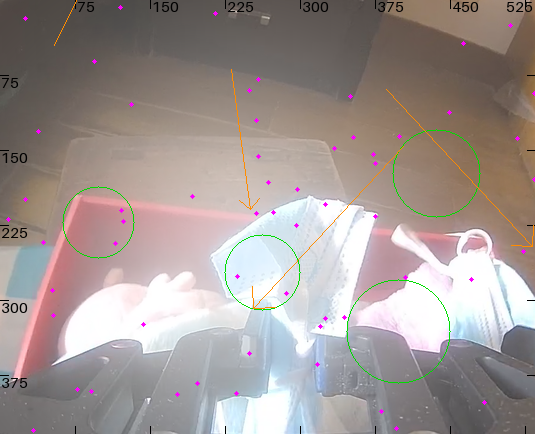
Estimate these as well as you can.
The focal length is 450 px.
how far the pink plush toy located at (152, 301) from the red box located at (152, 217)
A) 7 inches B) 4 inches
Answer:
B
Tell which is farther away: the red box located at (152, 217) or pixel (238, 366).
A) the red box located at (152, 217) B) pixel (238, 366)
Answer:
A
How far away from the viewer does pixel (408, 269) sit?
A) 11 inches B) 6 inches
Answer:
A
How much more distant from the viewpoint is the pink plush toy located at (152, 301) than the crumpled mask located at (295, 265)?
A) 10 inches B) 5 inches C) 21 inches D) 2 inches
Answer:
D
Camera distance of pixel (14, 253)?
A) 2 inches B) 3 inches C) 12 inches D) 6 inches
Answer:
C
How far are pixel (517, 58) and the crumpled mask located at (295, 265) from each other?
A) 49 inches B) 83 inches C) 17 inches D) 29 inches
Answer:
A
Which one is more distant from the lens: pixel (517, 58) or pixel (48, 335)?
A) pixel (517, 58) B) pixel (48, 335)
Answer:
A
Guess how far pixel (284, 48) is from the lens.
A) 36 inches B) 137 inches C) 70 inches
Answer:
A
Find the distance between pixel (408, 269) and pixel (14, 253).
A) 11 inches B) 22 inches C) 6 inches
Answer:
A
